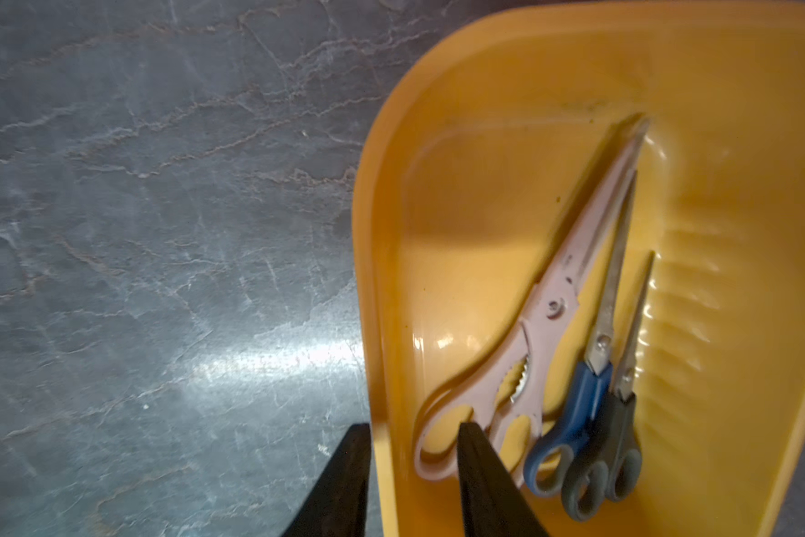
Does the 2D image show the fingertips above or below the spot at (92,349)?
Below
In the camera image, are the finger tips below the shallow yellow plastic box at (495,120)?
Yes
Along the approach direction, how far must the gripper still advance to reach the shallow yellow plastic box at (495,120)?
Approx. 9.0 centimetres
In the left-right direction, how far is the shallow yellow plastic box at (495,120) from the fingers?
3.8 centimetres to the right
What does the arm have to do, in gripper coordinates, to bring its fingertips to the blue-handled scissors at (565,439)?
8.8 centimetres to the right, then 7.1 centimetres down, then 5.5 centimetres forward
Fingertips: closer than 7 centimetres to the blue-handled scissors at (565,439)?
No
